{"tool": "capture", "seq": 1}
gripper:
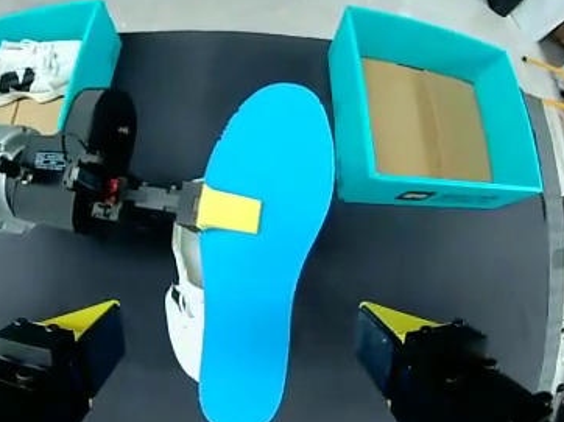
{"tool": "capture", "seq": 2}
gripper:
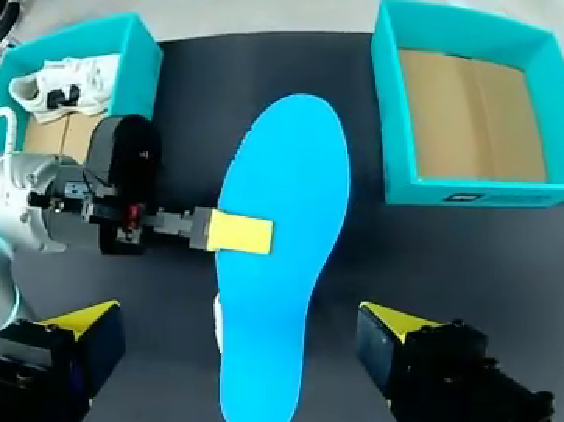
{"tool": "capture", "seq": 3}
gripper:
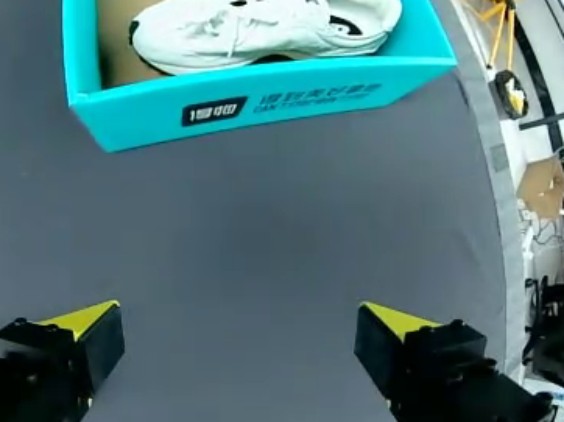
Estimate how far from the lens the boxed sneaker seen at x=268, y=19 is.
272 mm
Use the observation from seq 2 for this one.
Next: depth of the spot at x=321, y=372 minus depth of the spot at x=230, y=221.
272 mm
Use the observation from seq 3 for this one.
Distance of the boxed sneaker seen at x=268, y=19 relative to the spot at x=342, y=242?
260 mm
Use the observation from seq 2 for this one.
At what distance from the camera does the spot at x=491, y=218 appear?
490 mm
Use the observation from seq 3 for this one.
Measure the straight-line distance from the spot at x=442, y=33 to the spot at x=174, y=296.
408 mm
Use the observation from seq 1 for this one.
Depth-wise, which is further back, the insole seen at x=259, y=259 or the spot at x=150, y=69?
the spot at x=150, y=69
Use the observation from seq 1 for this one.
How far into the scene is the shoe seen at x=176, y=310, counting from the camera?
426 mm
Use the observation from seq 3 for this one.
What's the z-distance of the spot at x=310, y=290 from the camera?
373 mm
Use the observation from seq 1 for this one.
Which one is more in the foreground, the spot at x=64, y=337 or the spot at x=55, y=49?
the spot at x=64, y=337
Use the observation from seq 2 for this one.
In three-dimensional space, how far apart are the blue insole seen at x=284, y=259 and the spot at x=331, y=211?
44 mm
